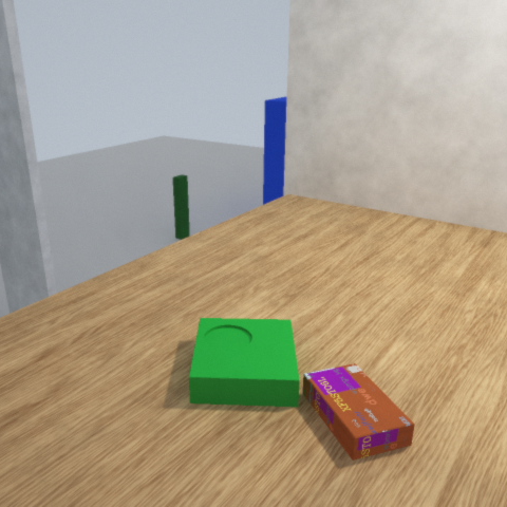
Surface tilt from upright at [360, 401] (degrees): 90
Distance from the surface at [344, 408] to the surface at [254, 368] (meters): 0.089
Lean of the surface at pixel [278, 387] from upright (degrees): 0
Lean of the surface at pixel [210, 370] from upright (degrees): 90
